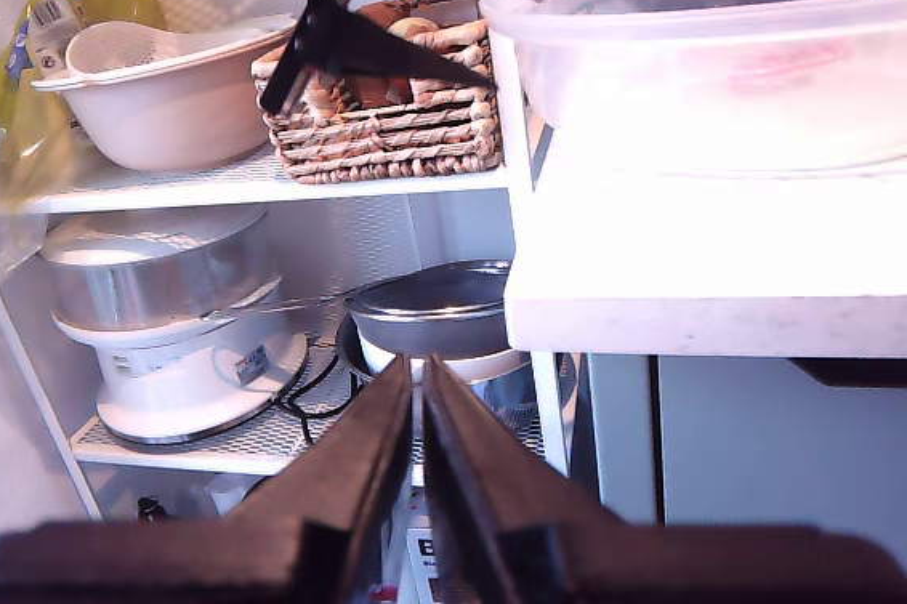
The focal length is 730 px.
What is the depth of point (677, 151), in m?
0.26
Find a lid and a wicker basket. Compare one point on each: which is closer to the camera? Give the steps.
Lid: at (100, 239), depth ~ 80.9 cm
Wicker basket: at (446, 132), depth ~ 58.1 cm
Depths: 58.1 < 80.9
Closer to the camera: wicker basket
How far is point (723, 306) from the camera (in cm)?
19.1
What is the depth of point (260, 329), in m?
0.89
